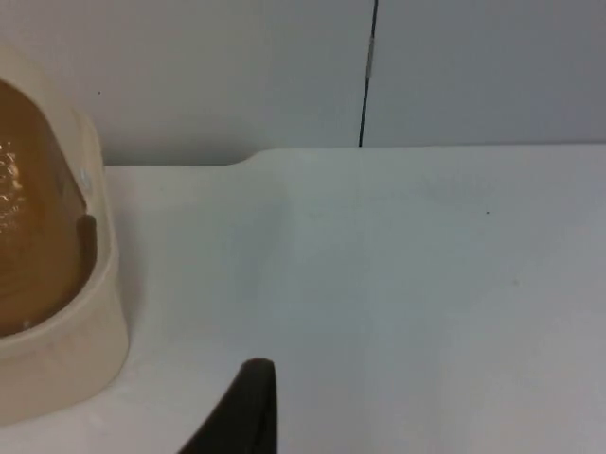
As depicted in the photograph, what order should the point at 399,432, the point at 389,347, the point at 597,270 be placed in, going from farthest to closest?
1. the point at 597,270
2. the point at 389,347
3. the point at 399,432

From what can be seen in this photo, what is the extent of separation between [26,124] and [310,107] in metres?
0.337

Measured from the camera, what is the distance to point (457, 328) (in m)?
0.531

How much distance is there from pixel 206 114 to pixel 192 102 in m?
0.022

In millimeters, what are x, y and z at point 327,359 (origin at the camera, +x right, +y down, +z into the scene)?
(22, 103, 508)

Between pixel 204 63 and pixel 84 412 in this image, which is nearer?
pixel 84 412

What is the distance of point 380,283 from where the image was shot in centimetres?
56.3

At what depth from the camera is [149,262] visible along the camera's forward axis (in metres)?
0.578

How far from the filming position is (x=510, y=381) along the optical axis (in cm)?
49.7

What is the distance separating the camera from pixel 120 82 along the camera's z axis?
62.0cm

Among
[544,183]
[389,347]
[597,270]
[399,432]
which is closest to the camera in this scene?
[399,432]

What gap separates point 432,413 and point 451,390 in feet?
0.094

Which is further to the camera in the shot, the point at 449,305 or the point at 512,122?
the point at 512,122

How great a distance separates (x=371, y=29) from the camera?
583mm

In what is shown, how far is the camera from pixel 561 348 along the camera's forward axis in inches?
20.41

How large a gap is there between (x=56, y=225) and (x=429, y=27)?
1.335ft

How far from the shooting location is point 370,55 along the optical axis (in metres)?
0.604

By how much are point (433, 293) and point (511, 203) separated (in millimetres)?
160

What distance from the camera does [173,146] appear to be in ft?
2.261

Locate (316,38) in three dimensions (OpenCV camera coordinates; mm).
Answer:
(15, -209, 588)

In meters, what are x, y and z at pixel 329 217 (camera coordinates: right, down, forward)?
(0.029, -0.029, 0.621)

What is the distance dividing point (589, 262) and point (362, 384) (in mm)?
273

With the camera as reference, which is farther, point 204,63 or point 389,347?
point 204,63
